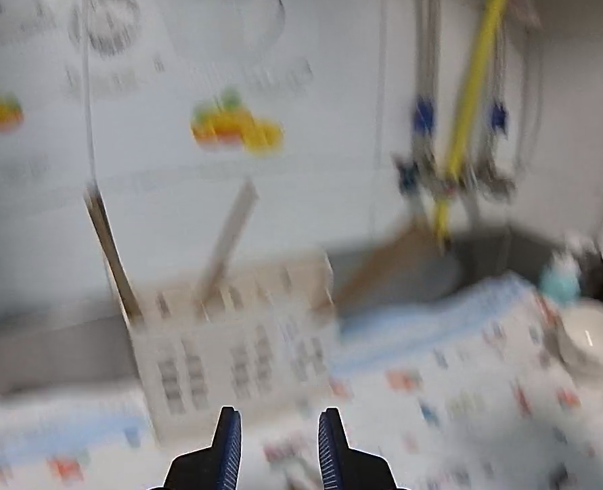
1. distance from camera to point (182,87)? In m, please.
0.37 meters
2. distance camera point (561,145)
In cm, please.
58 centimeters
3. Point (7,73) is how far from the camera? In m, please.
0.28 meters
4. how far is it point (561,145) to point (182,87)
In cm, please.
57 centimeters
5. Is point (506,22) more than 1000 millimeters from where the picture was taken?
no
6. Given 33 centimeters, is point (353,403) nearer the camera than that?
no
